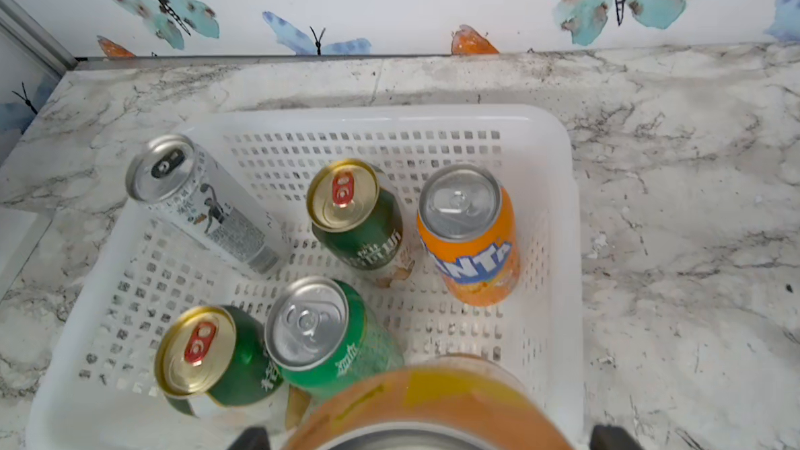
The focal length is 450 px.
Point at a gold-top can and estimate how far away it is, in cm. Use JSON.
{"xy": [357, 216], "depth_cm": 29.9}
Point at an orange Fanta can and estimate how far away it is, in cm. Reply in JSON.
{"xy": [465, 205], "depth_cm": 28.2}
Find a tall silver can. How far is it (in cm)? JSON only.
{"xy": [177, 179], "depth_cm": 30.3}
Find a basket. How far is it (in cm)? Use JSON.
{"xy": [110, 437], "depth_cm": 30.4}
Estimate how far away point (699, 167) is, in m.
0.390
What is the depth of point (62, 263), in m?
0.490
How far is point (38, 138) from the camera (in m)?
0.605
